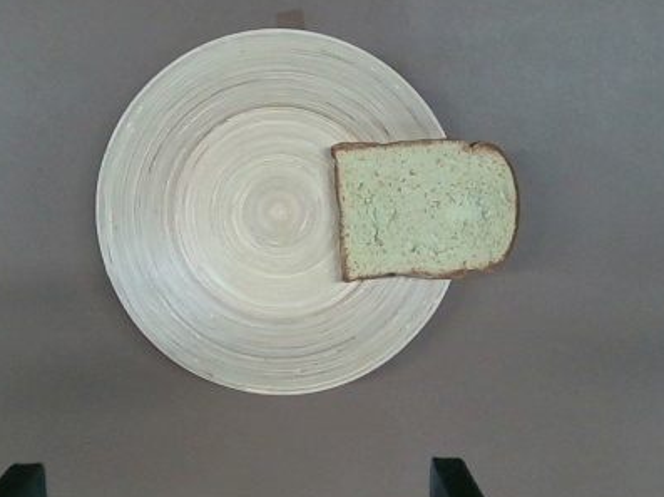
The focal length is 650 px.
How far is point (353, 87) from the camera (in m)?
0.53
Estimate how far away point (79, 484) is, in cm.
60.3
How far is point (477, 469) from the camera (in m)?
0.59
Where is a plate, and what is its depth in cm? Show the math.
Pixel: (216, 203)
Edges: (266, 30), (275, 392)
Size in pixels = √((275 - 266)² + (392 - 30)²) = 362 px
Actual size ≈ 29.9 cm
Depth = focal length · actual size / size in pixels = 650 · 29.9 / 362 = 53.7 cm
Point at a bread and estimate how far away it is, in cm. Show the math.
Pixel: (429, 208)
Edges: (340, 212), (518, 206)
Size in pixels = √((518 - 340)² + (212 - 206)²) = 178 px
Actual size ≈ 13.8 cm
Depth = focal length · actual size / size in pixels = 650 · 13.8 / 178 = 50.4 cm
